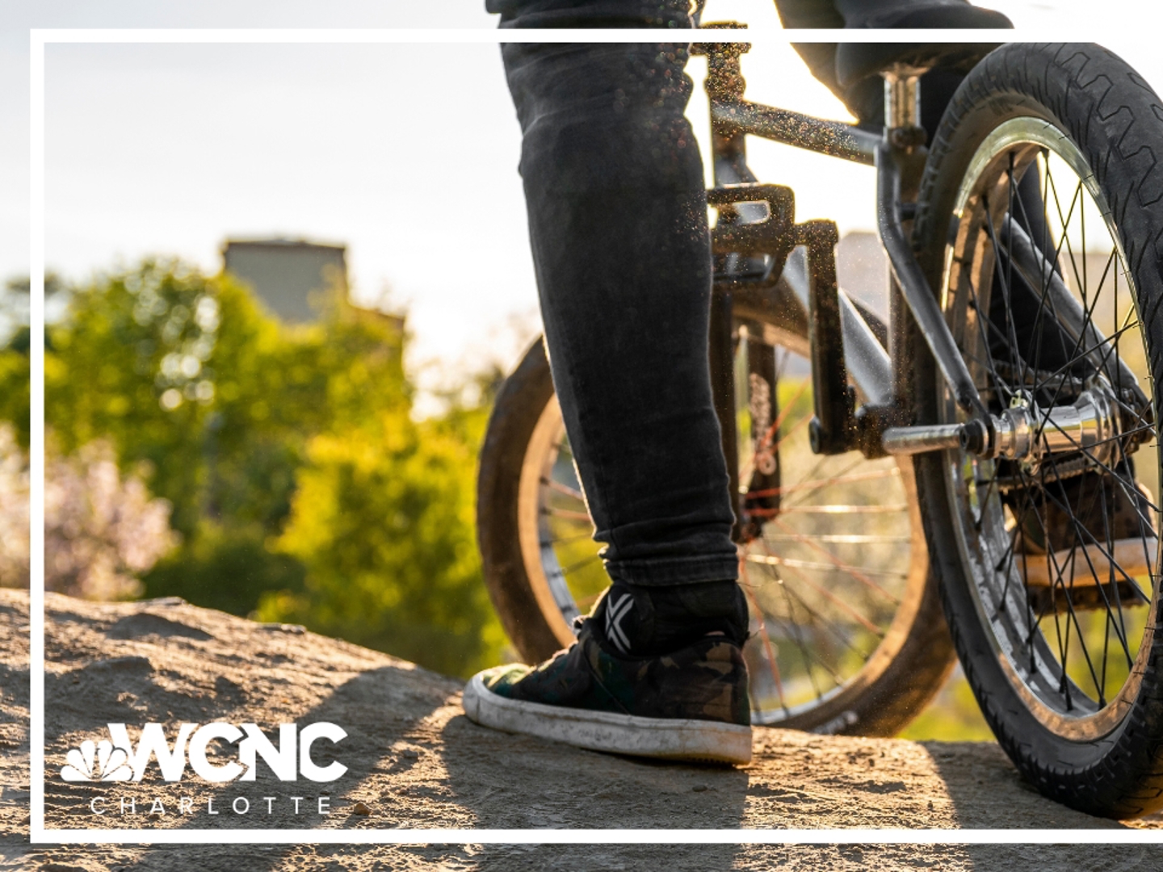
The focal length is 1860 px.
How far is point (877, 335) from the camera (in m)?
1.503
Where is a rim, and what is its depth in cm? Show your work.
Pixel: (1073, 500)
Opposite edges: (1022, 119), (1083, 737)
Size in the image = sqrt((1083 - 1022)^2 + (737 - 119)^2) = 621 px
True size: about 45.0 cm
Distance from the camera = focal length * true size / size in the image = 1860 * 45.0 / 621 = 134.8 cm
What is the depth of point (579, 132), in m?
1.196
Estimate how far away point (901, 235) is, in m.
1.436
